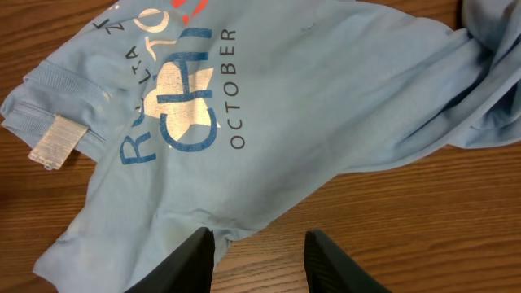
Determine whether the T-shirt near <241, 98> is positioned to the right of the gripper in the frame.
No.
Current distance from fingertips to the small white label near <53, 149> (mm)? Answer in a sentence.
The gap from the gripper tips to the small white label near <53, 149> is around 246 millimetres.
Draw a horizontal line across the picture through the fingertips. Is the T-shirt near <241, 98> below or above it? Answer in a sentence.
The T-shirt near <241, 98> appears above the fingertips in the picture.
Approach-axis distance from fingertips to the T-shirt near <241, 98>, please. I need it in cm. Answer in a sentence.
The gripper's remaining advance to be level with the T-shirt near <241, 98> is 19.4 centimetres.
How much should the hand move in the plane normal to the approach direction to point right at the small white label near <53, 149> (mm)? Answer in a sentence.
The in-plane displacement from the gripper axis to the small white label near <53, 149> amounts to 193 millimetres to the left and 34 millimetres down.
